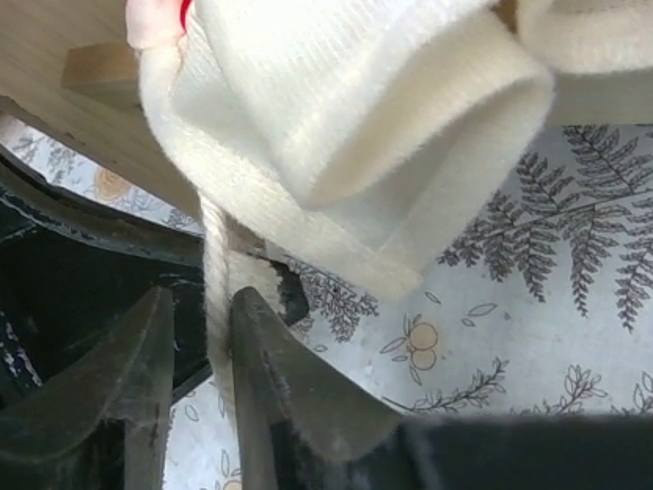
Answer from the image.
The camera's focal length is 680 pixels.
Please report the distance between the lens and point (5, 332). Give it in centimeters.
15.0 cm
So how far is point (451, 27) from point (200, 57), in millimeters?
48 mm
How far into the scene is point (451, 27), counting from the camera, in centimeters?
9.2 cm
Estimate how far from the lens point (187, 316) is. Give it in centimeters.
18.6 cm
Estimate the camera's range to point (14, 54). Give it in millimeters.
197 mm
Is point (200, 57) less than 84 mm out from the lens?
No
